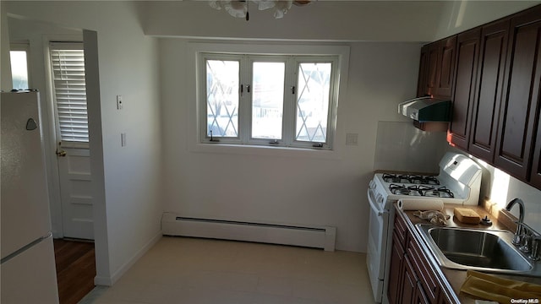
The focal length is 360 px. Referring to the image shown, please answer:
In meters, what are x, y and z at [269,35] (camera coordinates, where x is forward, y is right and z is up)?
(3.24, -0.01, 1.05)

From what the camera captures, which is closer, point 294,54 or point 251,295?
point 251,295

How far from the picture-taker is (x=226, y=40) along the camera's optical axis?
11.7 feet

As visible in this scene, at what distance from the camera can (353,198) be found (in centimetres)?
369

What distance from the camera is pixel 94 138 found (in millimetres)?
2775

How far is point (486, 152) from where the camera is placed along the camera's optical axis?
1981 mm

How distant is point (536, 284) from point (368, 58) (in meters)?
2.37

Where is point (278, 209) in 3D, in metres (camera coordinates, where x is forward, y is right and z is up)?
(3.85, 0.09, -0.62)

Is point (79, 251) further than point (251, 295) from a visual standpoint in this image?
Yes

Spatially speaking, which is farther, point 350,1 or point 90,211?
point 90,211

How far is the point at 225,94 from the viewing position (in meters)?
3.82

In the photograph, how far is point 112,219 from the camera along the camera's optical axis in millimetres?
2992

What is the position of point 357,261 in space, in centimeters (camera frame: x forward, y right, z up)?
(357, 87, -109)

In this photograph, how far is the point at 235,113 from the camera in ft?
12.6

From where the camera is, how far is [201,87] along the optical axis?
3797 millimetres

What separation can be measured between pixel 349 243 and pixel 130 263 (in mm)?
2178

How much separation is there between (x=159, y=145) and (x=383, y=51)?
2.45 meters

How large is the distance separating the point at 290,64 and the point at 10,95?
2657mm

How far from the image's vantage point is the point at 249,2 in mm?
3189

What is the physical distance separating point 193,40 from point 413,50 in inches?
84.4

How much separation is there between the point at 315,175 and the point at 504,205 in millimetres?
1728
